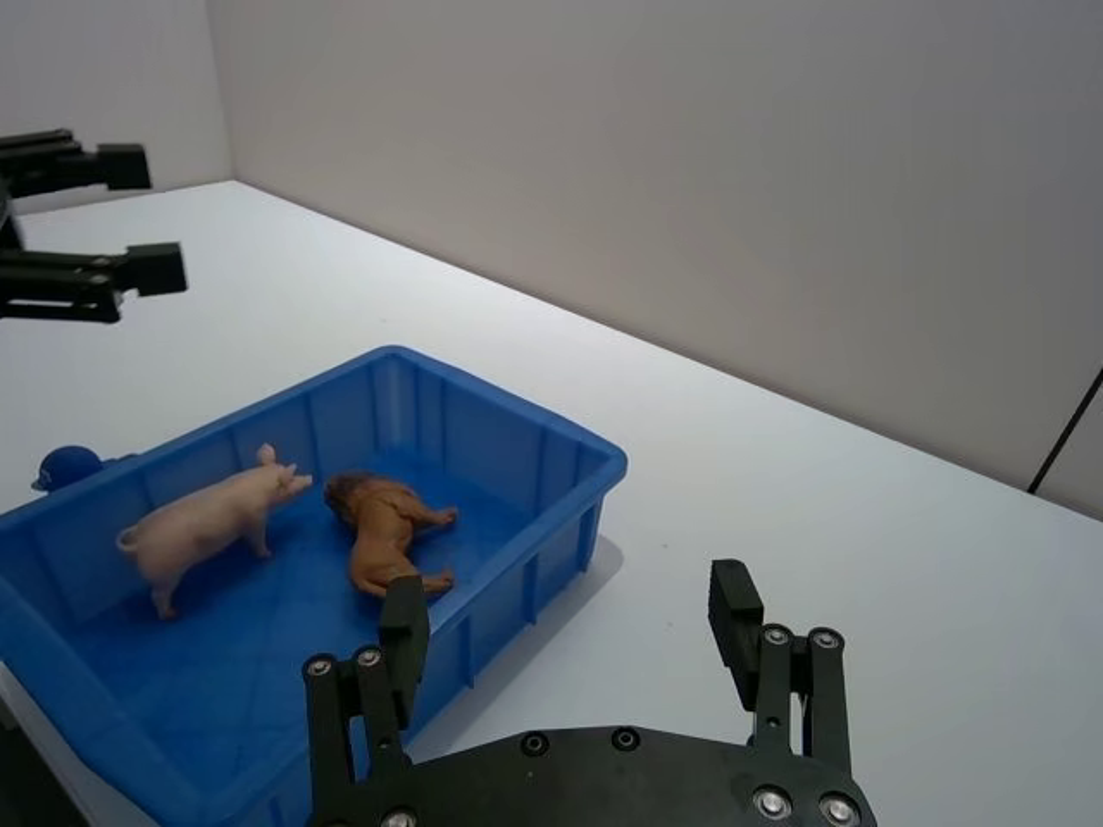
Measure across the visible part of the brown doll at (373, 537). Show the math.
Physical span ≈ 5.9 cm
Edge pixels: (351, 581), (401, 482)
Apparent span = √((401 − 351)² + (581 − 482)²) = 111 px
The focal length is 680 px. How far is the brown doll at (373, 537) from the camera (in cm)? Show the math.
Distance from the camera = focal length × physical span / apparent span = 680 × 5.9 / 111 = 36.1 cm
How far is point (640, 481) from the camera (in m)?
0.453
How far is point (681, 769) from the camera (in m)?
0.105
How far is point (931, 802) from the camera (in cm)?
28.5
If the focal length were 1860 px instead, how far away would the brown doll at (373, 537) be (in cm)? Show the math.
Distance from the camera = focal length × physical span / apparent span = 1860 × 5.9 / 111 = 98.9 cm
